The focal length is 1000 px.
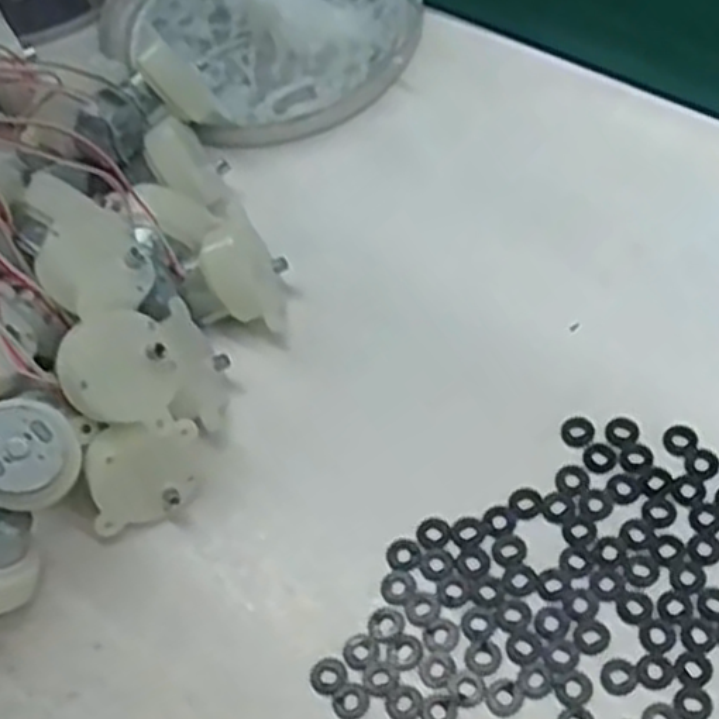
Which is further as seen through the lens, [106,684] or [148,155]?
[148,155]

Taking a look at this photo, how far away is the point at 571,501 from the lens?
0.303 m

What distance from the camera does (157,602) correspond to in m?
0.311

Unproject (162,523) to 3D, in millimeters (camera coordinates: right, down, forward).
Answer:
(-62, 53, 322)

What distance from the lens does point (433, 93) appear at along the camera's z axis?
1.342 feet

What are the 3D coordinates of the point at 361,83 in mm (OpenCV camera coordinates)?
(2, -107, 416)

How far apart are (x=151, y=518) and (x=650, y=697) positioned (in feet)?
0.531

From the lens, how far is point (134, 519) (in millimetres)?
317

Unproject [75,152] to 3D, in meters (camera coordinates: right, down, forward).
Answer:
(-0.092, -0.066, 0.353)

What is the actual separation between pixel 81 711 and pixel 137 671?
0.063 ft

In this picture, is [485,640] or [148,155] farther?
[148,155]

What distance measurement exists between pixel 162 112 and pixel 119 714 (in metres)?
0.216

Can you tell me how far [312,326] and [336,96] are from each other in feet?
0.349

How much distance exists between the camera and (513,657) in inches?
10.96

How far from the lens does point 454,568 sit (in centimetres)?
29.6

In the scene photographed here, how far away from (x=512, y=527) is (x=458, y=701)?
5.6cm

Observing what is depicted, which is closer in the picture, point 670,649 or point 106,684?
point 670,649

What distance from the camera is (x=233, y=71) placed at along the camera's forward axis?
0.437 meters

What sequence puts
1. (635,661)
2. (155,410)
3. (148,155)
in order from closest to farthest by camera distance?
(635,661) → (155,410) → (148,155)

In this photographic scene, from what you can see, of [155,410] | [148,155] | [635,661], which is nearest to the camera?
[635,661]

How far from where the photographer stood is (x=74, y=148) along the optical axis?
1.153 ft

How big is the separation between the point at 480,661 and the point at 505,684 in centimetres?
1.0

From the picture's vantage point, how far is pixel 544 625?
282 mm
